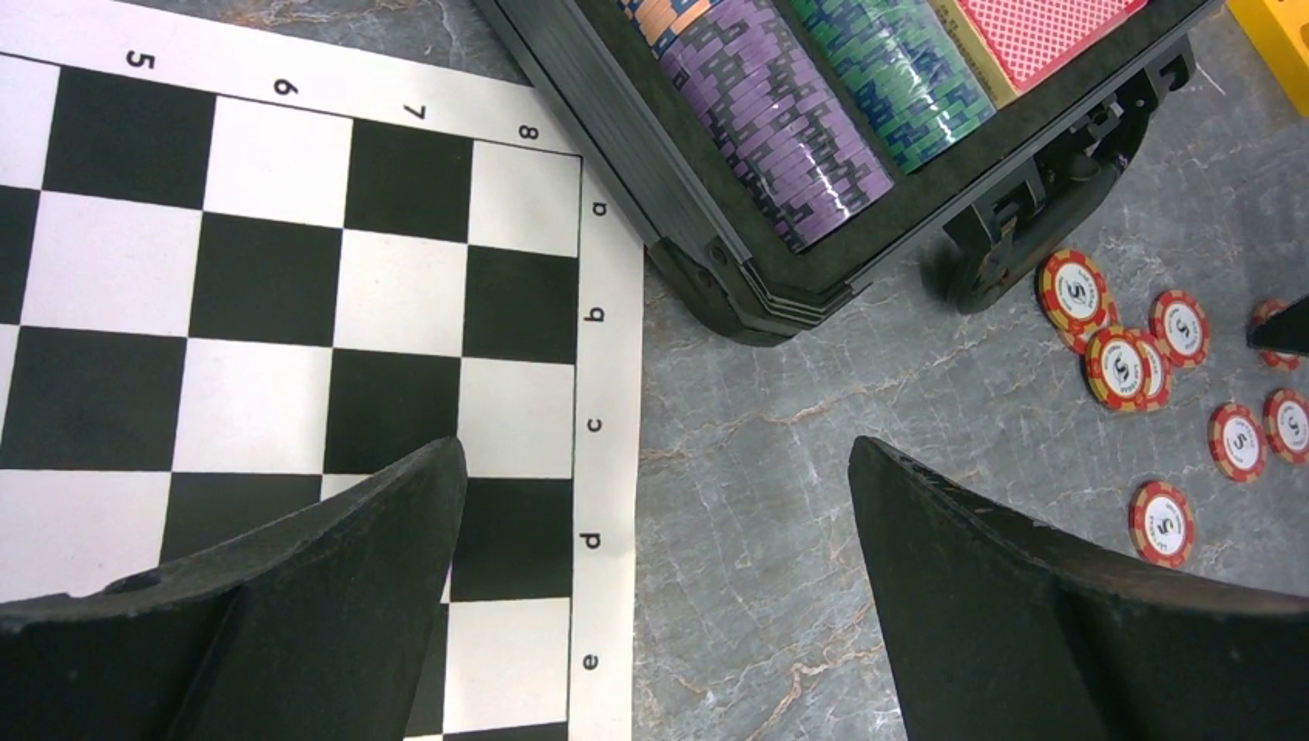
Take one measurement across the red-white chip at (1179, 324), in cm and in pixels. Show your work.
True size ≈ 4.0 cm
Endpoints: (1162, 293), (1200, 362)
Size in pixels = sqrt((1200 - 1162)^2 + (362 - 293)^2) = 79 px
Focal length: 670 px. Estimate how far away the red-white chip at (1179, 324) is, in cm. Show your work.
Depth = focal length * true size / size in pixels = 670 * 4.0 / 79 = 33.9 cm
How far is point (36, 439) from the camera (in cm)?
16.8
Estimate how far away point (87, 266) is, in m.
0.18
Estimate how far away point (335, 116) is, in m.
0.21
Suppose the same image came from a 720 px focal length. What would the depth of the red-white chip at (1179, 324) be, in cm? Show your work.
Depth = focal length * true size / size in pixels = 720 * 4.0 / 79 = 36.5 cm
